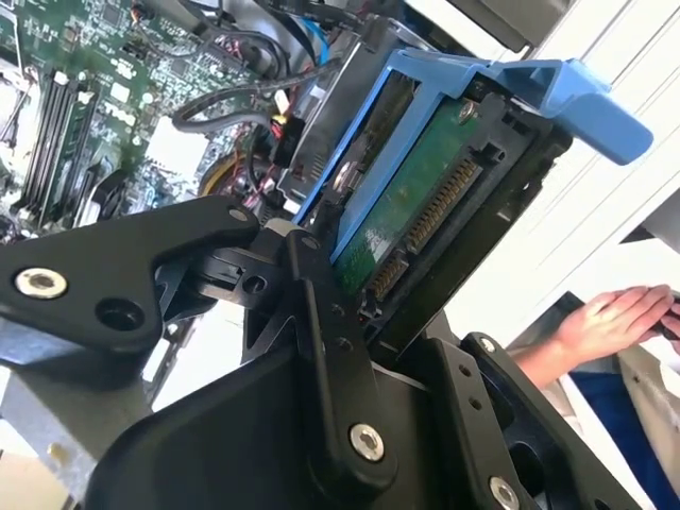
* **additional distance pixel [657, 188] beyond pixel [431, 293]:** 0.318 m
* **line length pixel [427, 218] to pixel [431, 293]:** 0.019 m
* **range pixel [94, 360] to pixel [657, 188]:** 0.515 m
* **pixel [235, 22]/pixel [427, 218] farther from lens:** Pixel [235, 22]
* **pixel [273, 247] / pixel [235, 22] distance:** 0.295 m
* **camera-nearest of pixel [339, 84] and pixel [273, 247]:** Pixel [273, 247]
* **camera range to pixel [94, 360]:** 0.063 m
